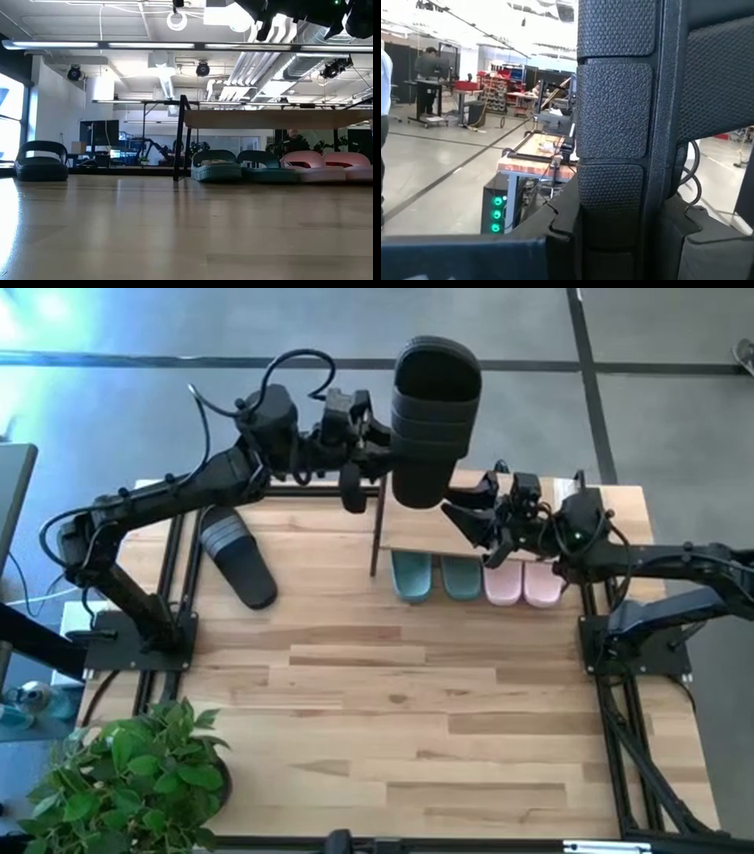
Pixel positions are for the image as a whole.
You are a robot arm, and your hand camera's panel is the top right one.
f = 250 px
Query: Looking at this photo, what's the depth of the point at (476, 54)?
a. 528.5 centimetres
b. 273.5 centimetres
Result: a
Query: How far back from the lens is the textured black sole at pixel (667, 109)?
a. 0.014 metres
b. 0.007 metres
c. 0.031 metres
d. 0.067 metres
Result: d
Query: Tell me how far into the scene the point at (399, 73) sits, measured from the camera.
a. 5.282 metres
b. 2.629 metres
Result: a
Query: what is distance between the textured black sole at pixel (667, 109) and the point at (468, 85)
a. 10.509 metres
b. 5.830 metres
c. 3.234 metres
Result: b
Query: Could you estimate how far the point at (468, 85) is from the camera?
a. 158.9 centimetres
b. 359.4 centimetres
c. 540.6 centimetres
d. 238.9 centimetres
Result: c
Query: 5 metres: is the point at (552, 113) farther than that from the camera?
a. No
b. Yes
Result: a
